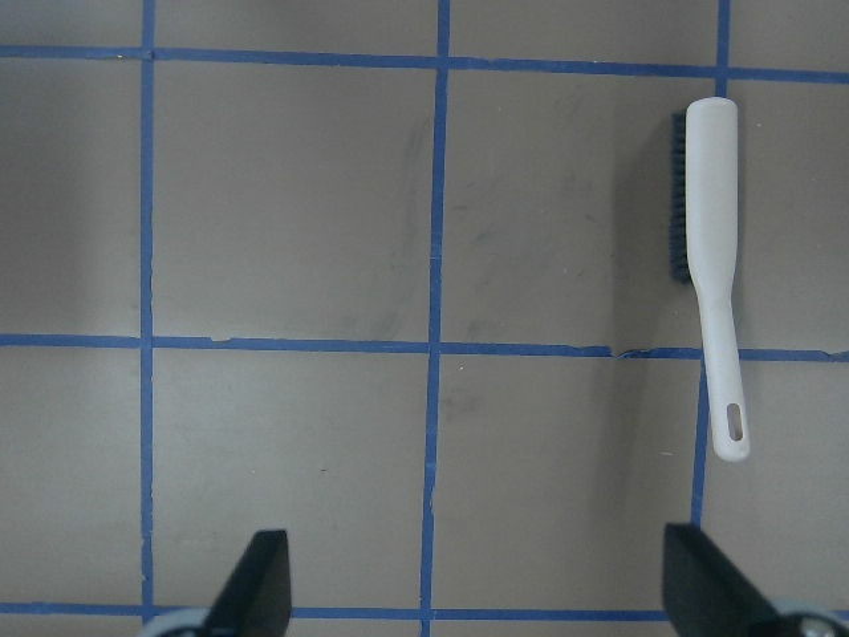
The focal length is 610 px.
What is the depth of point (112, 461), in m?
0.532
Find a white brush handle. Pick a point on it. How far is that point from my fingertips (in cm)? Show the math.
Where the fingertips would meet: pixel (473, 545), depth ~ 16.0 cm
White brush handle: pixel (711, 118), depth ~ 48.3 cm
Ahead = object depth - fingertip depth = 48.3 - 16.0 = 32.3 cm
Right of the fingertips ~ 21.0 cm
Down from the fingertips ~ -21.5 cm
Total distance = sqrt(ahead**2 + right**2 + down**2) = sqrt(32.3**2 + 21.0**2 + (-21.5)**2) = 44.1 cm
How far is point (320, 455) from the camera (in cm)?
53.7
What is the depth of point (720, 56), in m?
0.518
